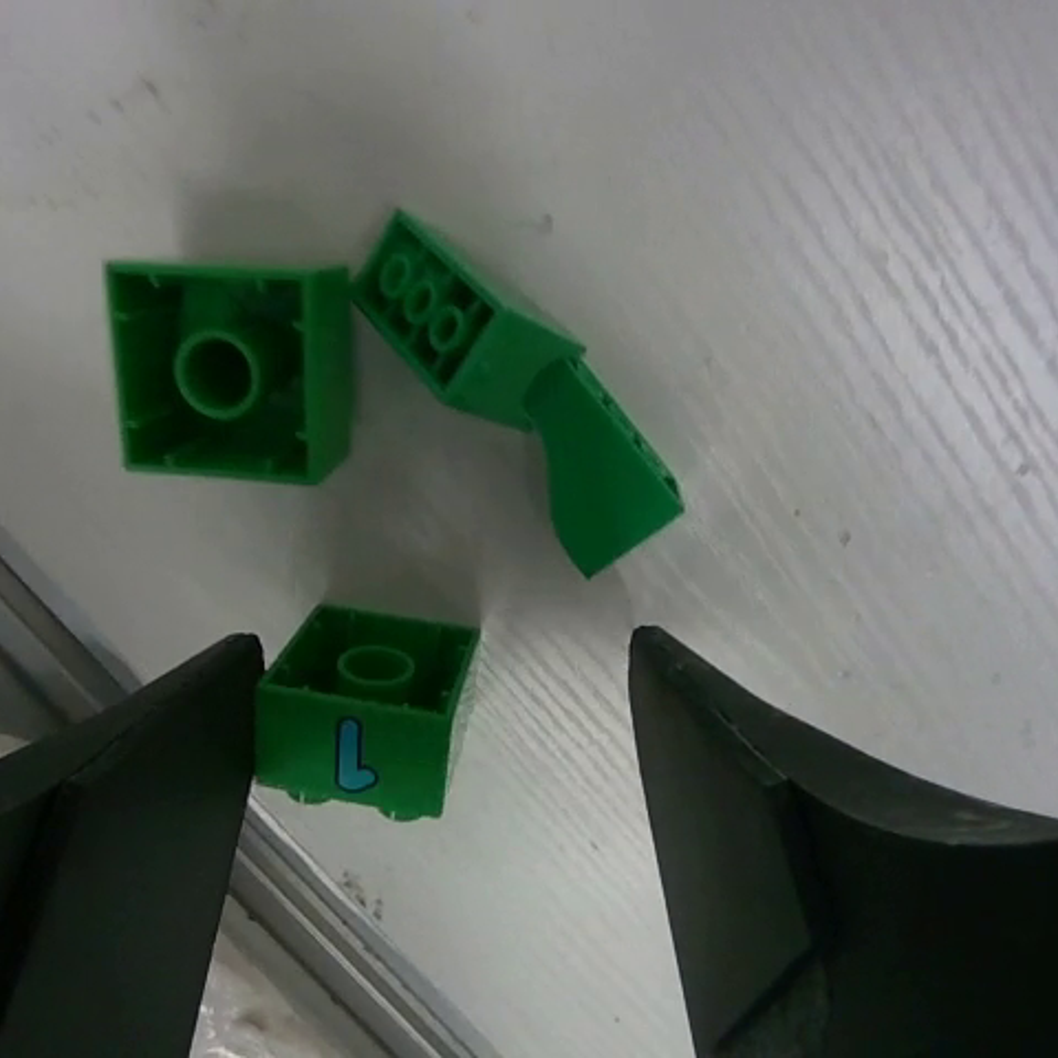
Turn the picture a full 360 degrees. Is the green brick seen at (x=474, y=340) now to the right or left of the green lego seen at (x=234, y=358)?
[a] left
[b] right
b
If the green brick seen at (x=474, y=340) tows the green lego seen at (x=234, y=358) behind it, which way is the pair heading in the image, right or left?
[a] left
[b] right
b
